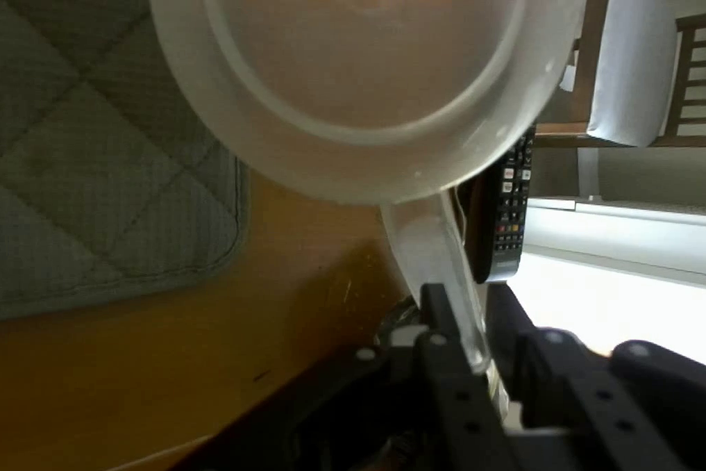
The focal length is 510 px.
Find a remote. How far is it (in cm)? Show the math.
Position in the image: (510, 215)
Opposite edges: (476, 200), (525, 207)
Span in pixels = √((525 - 476)² + (207 - 200)²) = 49 px
True span ≈ 4.0 cm
Distance from the camera = focal length · true span / span in pixels = 510 · 4.0 / 49 = 41.6 cm
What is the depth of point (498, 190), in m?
0.38
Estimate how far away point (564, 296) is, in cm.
155.6
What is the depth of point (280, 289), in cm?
29.7
